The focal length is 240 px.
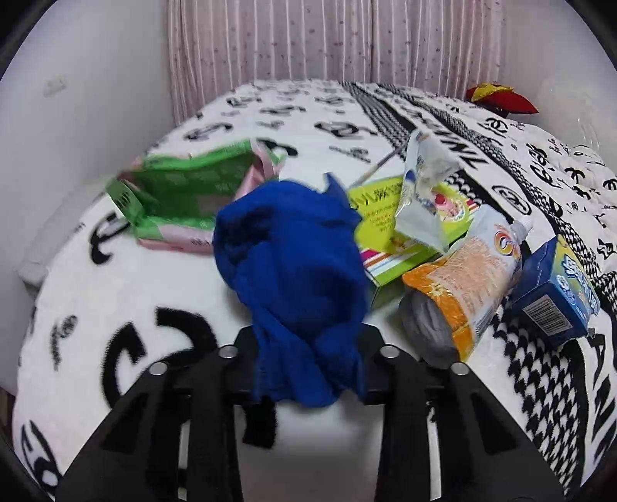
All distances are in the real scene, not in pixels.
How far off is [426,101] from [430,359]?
1037 mm

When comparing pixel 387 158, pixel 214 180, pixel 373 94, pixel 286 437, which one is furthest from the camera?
pixel 373 94

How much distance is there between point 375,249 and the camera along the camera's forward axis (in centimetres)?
13.6

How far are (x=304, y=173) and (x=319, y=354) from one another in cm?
20.9

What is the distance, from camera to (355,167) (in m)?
0.272

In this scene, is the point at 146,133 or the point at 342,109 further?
the point at 146,133

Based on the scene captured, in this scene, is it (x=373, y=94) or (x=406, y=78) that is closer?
(x=373, y=94)

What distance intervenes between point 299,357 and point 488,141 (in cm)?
68.4

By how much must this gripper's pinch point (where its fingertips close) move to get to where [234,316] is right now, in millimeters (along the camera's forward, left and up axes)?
(1, 45, -4)

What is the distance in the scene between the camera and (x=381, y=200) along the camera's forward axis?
6.49 inches

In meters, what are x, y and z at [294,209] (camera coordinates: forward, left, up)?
(0.092, 0.006, 0.016)

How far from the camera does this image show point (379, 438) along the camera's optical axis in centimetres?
8.2

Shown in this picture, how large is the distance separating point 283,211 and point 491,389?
0.153m

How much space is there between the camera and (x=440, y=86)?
1479mm

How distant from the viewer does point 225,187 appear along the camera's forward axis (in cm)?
16.3

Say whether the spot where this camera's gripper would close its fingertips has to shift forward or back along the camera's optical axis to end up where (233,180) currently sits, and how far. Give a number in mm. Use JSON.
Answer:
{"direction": "forward", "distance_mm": 29}

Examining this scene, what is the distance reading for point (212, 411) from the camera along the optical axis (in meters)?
0.049

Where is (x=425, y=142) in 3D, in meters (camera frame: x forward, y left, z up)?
(0.165, -0.095, 0.089)

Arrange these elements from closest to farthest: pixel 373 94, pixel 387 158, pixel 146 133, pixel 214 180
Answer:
pixel 214 180, pixel 387 158, pixel 373 94, pixel 146 133

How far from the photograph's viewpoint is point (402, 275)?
128mm

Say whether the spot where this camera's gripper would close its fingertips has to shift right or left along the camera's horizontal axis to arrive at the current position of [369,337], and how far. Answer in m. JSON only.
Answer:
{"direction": "right", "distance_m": 0.024}

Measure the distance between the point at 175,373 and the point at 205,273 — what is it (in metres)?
0.097

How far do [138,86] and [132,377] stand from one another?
1996 mm

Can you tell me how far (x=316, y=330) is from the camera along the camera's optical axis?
89 millimetres

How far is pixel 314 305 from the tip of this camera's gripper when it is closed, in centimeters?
4.6

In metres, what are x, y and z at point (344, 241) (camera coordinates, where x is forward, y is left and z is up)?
(0.091, -0.013, 0.004)
